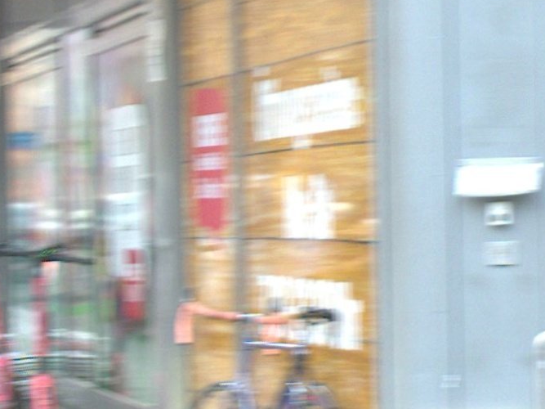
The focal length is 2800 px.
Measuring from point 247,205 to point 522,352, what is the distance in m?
3.27

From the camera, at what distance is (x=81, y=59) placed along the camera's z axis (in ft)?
57.8

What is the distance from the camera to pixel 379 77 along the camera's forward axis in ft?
34.2

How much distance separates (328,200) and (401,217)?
4.20ft

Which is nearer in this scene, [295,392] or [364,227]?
[364,227]

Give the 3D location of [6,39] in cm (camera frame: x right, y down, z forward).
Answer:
(-212, -130, 2231)

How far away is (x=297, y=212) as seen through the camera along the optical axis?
38.8 feet

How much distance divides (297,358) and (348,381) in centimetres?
91

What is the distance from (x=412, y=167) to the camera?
10042 mm

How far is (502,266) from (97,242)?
791 cm

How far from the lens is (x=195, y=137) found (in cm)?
1370

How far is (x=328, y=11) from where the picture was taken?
1124cm

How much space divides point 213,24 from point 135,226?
8.33 ft

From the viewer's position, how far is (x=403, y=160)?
1001cm

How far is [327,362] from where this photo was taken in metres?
11.0

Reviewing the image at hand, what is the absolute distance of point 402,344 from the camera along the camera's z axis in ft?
33.1

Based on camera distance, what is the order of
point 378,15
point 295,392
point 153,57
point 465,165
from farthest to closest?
point 153,57, point 295,392, point 378,15, point 465,165

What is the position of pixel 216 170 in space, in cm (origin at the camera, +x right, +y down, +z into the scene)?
(-27, -16, 1344)

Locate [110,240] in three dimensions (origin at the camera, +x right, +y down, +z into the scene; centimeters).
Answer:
(-95, 21, 1639)

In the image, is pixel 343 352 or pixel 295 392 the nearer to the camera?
pixel 343 352

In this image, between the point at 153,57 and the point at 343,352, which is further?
the point at 153,57

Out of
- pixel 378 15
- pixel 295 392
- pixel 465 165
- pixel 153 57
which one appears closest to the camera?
pixel 465 165

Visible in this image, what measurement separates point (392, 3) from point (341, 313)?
132 centimetres
